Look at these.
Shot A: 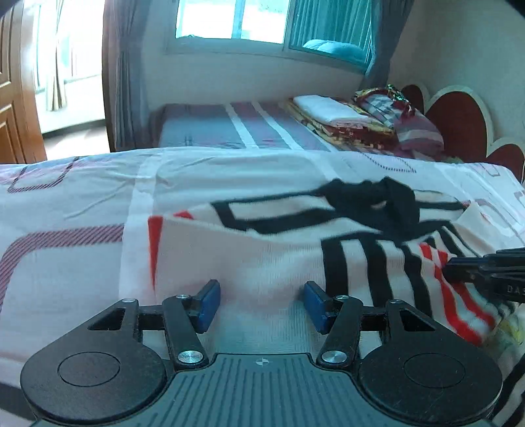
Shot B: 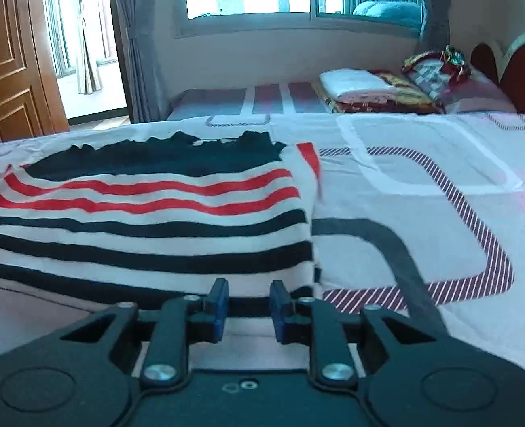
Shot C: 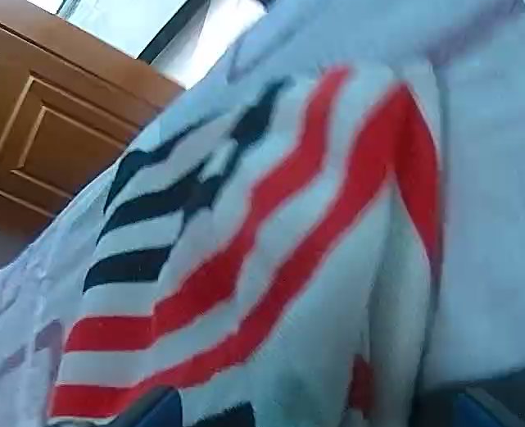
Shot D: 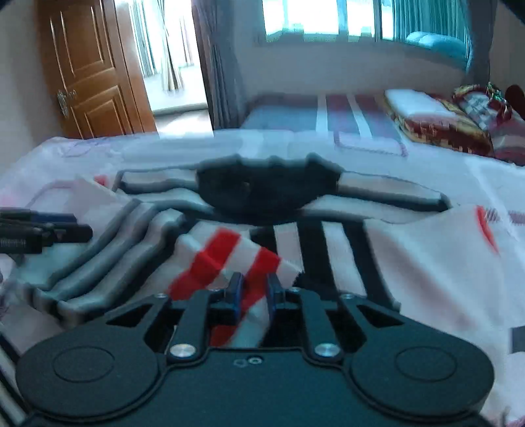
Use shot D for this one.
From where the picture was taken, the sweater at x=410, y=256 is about 6.3 inches away.
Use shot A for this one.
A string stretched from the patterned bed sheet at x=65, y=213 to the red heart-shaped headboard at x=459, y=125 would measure 85.7 inches.
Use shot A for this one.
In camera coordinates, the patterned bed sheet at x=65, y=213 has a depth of 7.2 inches.
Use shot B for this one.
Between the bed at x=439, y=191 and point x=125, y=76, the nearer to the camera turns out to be the bed at x=439, y=191.
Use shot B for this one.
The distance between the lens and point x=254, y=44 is 66.5 inches.
